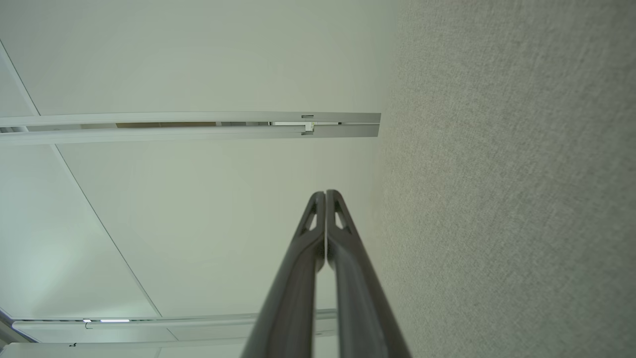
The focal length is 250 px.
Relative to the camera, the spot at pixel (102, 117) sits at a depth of 25.5 in.
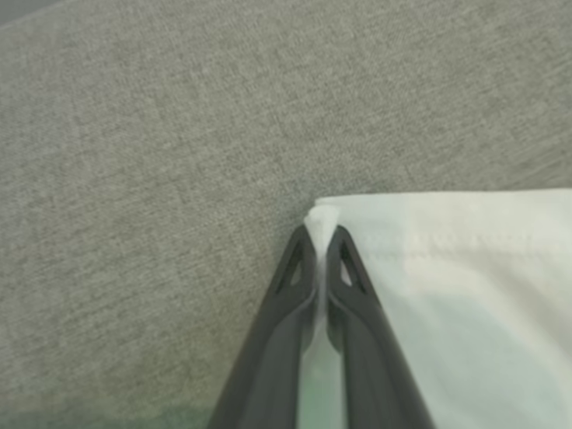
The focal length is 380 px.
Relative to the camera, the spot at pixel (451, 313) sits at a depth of 3.7 in.
